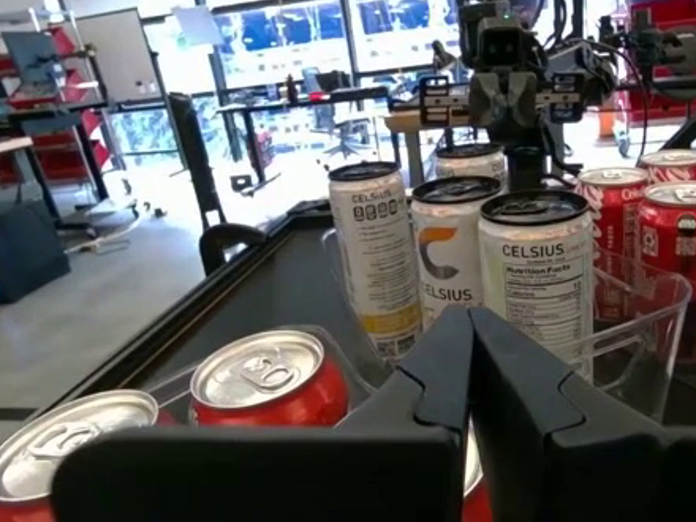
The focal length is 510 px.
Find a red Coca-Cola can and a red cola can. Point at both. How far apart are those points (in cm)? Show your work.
Red Coca-Cola can: at (269, 382), depth ~ 23.0 cm
Red cola can: at (688, 212), depth ~ 35.5 cm
Difference across the image ~ 26.8 cm
Depth difference = 35.5 - 23.0 = 12.5 cm
Total distance = sqrt(difference across the image**2 + depth difference**2) = sqrt(26.8**2 + 12.5**2) = 29.6 cm
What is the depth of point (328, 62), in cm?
420.6
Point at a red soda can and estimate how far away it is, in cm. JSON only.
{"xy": [671, 165], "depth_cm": 42.8}
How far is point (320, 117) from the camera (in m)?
3.967
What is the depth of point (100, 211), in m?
3.880
